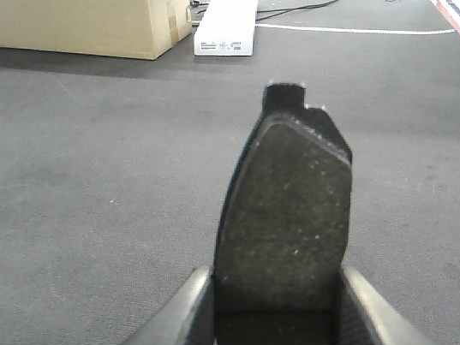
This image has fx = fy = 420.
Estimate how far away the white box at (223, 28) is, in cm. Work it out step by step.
Physical span: about 14.2 cm
Edges: (198, 28), (255, 28)
Apparent span = 255 - 198 = 57 px
Depth = focal length * physical span / apparent span = 420 * 14.2 / 57 = 104.6 cm
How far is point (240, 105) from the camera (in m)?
0.798
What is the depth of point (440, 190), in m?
0.576
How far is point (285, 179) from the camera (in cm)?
11.2
